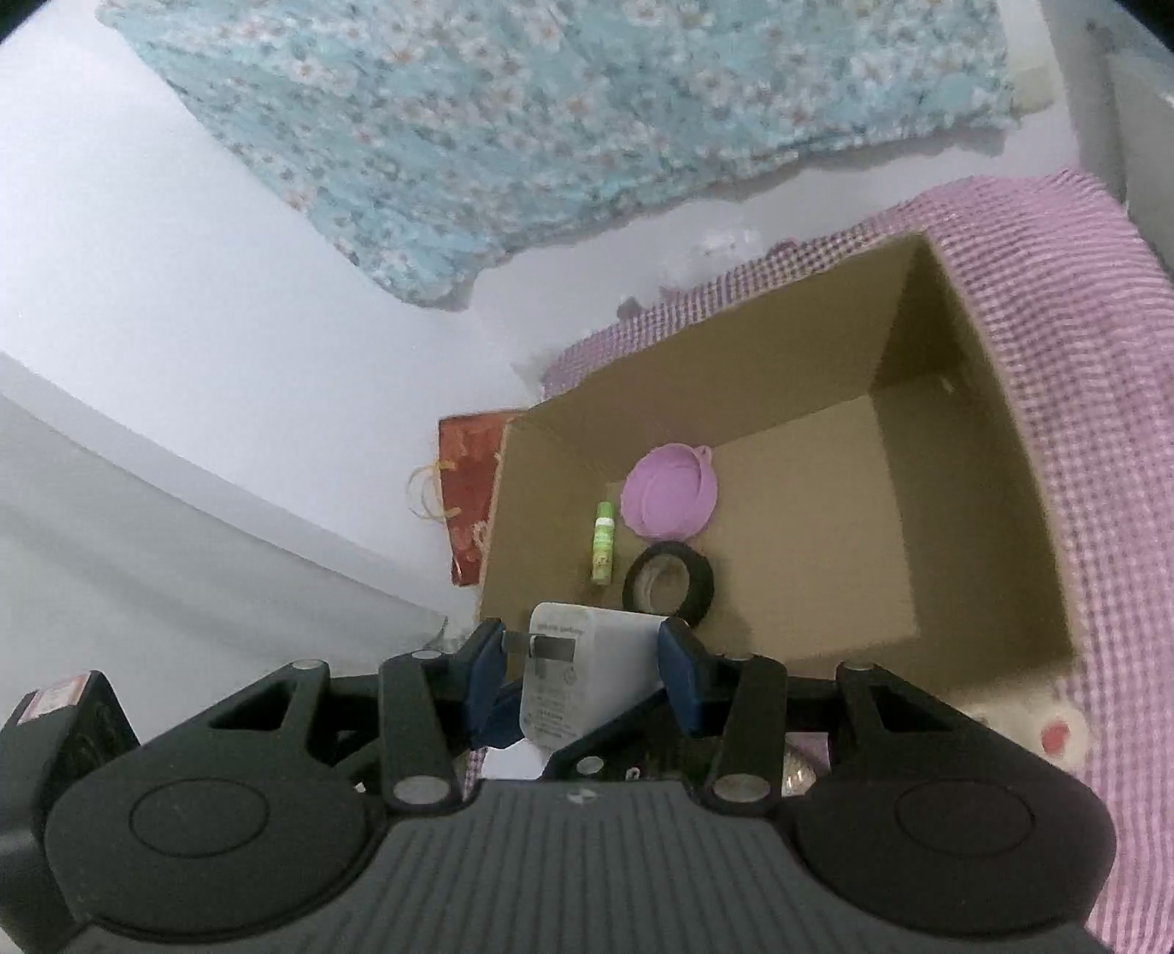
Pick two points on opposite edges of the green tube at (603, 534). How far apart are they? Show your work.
True size ≈ 6.6 cm
Edge pixels: (600, 586), (606, 501)
Apparent size = √((606 − 600)² + (586 − 501)²) = 85 px
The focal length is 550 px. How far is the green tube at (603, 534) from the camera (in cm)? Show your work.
Distance from the camera = focal length × true size ÷ apparent size = 550 × 6.6 ÷ 85 = 42.7 cm
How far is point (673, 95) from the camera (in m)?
0.629
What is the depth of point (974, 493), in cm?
24.3
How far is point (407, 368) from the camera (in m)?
1.010
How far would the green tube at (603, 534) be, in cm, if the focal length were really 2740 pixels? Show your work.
Distance from the camera = focal length × true size ÷ apparent size = 2740 × 6.6 ÷ 85 = 212.8 cm
